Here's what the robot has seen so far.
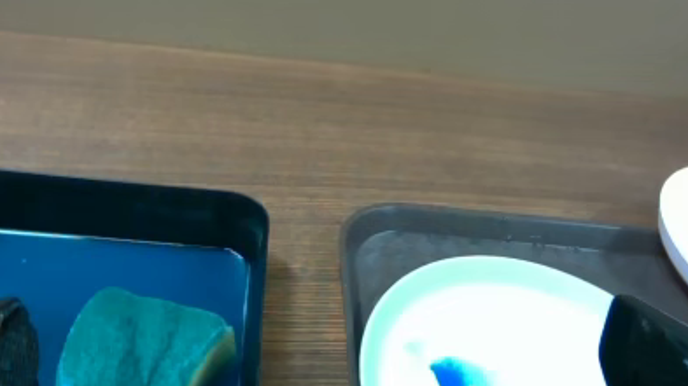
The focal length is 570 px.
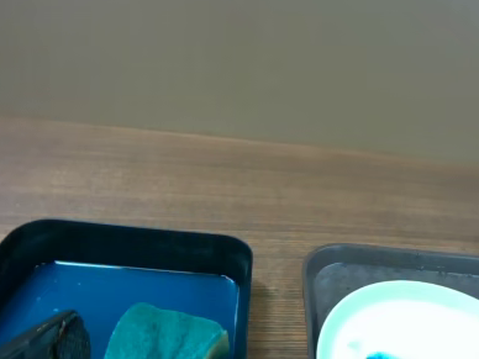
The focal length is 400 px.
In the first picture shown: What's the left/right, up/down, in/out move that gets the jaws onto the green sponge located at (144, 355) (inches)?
3.0 in to the left, 4.9 in down, 4.2 in forward

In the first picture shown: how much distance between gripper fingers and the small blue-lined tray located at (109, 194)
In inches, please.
10.4 in

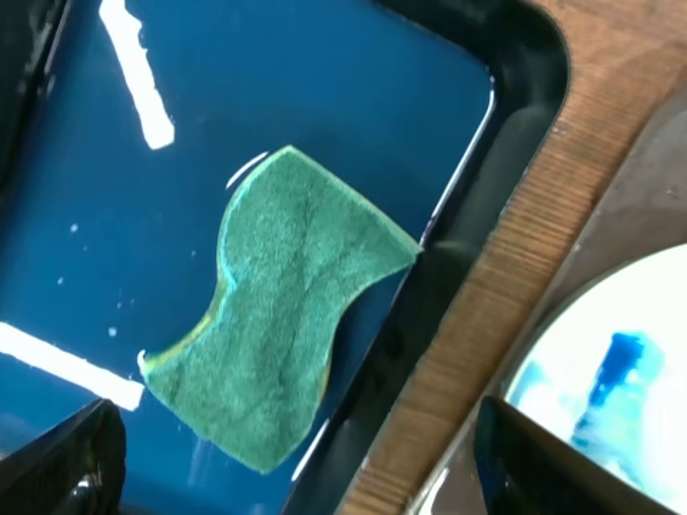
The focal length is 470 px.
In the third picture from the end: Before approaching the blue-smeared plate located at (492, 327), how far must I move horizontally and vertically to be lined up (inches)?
3.9 in to the right, 6.7 in down

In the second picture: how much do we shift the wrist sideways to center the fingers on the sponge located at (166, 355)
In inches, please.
2.9 in to the left

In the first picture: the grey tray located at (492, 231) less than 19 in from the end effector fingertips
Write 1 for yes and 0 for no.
1

